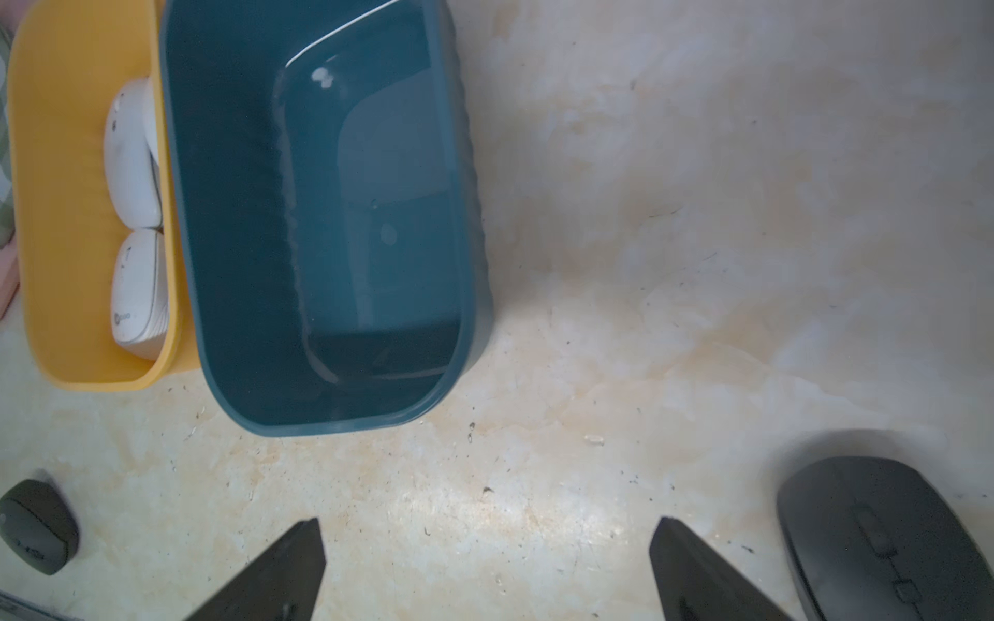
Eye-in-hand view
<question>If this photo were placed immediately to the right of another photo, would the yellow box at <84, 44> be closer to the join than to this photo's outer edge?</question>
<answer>yes</answer>
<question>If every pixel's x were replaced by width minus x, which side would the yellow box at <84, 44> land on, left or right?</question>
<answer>right</answer>
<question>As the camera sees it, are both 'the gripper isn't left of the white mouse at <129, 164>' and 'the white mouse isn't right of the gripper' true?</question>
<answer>yes</answer>
